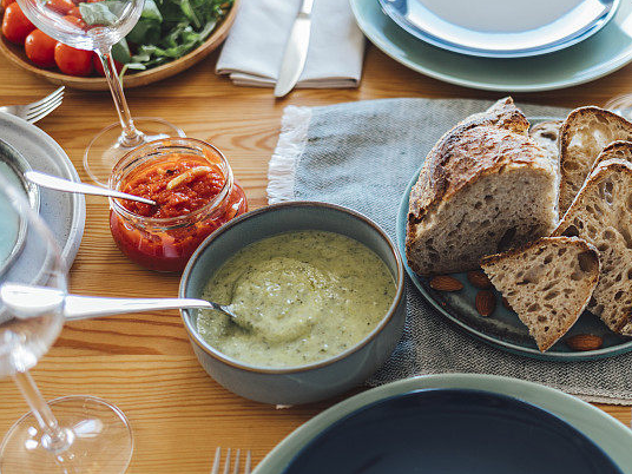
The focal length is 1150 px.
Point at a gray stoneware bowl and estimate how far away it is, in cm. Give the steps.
Pixel: (315, 372)
Edges: (268, 206), (317, 400)
Apparent size = sqrt((317 - 268)^2 + (400 - 206)^2) = 200 px
True size: about 11.6 cm
Depth = focal length * true size / apparent size = 1150 * 11.6 / 200 = 66.7 cm
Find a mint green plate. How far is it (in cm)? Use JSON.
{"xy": [581, 416], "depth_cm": 65.8}
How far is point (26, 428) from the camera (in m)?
0.678
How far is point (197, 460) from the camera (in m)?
0.674
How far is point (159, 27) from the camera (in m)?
0.916
